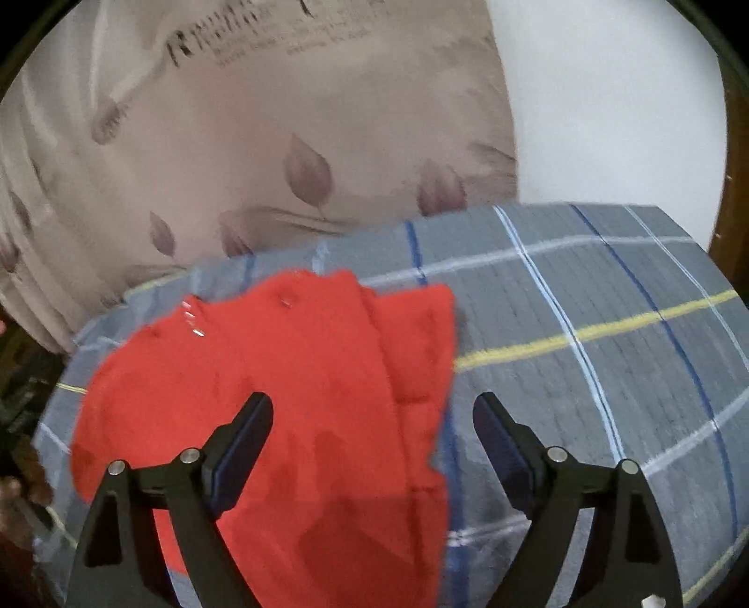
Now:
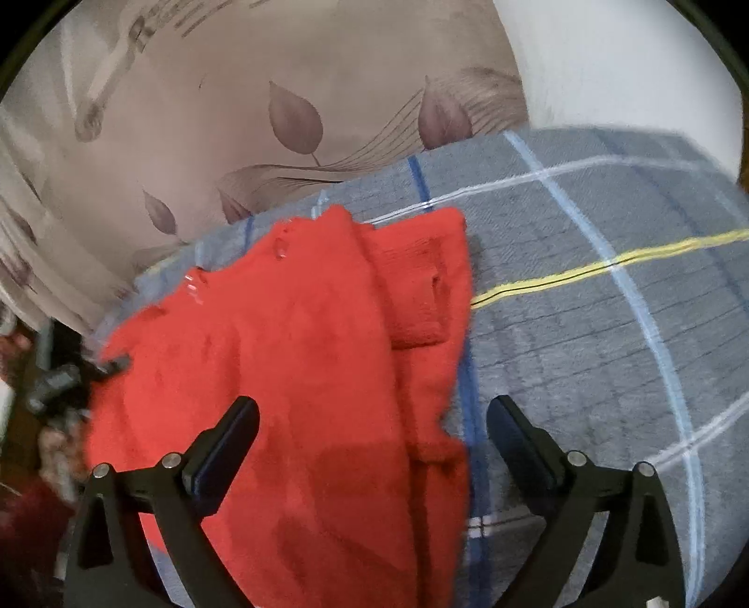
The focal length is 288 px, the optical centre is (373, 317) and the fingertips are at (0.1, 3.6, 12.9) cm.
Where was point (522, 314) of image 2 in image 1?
[493, 377]
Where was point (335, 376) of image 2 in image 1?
[343, 420]
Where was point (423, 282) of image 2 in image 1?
[417, 347]
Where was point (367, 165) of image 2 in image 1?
[367, 221]
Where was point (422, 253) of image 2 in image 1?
[417, 322]
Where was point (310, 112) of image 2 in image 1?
[323, 168]
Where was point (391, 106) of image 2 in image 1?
[396, 172]
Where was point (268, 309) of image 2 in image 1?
[274, 353]
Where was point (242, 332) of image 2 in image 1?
[246, 368]
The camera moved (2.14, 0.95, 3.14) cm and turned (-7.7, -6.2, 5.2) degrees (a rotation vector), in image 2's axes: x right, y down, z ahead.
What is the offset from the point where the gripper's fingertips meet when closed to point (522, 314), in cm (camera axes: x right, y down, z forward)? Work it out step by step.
Same point in image 1: (493, 377)
Lens distortion: too large to triangulate
Estimated depth ≈ 13.1 cm
Right of the camera ≈ 7.5 cm
Down from the camera ≈ -0.1 cm
From the fingertips = (right, down, depth) − fingertips = (7.5, -0.1, 13.1) − (0.1, 3.6, 12.9) = (7.4, -3.7, 0.2) cm
Between the fingers? no
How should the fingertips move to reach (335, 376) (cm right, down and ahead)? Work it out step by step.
Same point in image 1: (343, 420)
Lens distortion: small
Without the rotation = (343, 420) rotated by (7.7, 6.2, -5.2) degrees = (382, 379)
Disparity in x = 382 − 335 = 47 px
Pixels from centre = 382 − 373 = 9 px
Depth = (focal length × move right − pixels from centre × move ahead) / disparity = (288 × 2.14 − 9 × 3.14) / 47 = (616.32 − 28.26) / 47 = 588.06 / 47 = 12.5 cm
Right of the camera = (x − centre x) × depth / focal length = (335 − 373) × 12.5 / 288 = -1.6 cm
Down from the camera = (y − centre y) × depth / focal length = (376 − 317) × 12.5 / 288 = 2.6 cm
From the fingertips = (right, down, depth) − fingertips = (-1.6, 2.6, 12.5) − (0.1, 3.6, 12.9) = (-1.7, -1.0, -0.4) cm
Between the fingers? maybe
